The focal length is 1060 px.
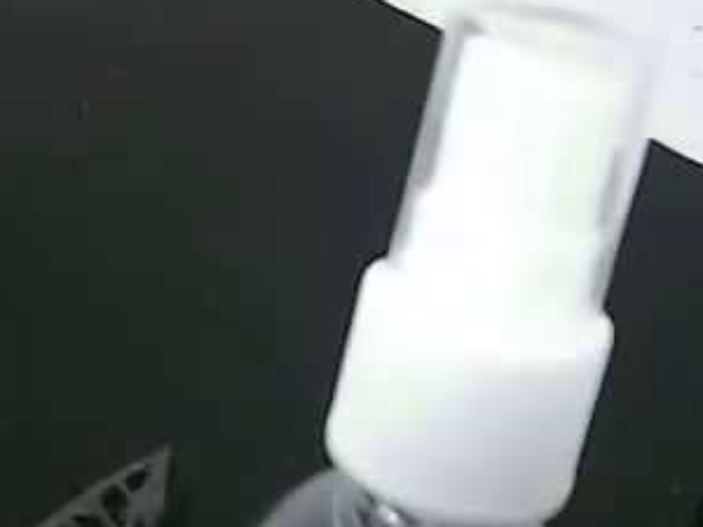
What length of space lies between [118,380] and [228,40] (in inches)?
7.01

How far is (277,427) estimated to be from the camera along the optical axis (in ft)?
0.827

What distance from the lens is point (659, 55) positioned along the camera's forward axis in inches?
15.11

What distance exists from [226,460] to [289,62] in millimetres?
189

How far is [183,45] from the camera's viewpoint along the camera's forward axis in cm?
39.0

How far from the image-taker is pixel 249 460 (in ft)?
0.797

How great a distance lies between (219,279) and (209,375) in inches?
1.49

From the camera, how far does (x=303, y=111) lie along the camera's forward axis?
0.366m

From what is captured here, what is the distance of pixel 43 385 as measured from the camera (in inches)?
10.02

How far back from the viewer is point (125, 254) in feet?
0.971

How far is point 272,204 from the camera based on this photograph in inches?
12.69

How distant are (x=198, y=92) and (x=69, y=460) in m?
0.167

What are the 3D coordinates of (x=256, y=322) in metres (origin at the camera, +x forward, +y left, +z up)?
(0.281, 0.025, -0.016)

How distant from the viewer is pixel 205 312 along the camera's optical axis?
281 mm

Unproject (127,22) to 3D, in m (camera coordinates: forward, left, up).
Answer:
(0.397, 0.083, 0.090)

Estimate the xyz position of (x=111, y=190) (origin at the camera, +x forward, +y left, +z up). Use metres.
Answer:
(0.318, 0.072, 0.022)
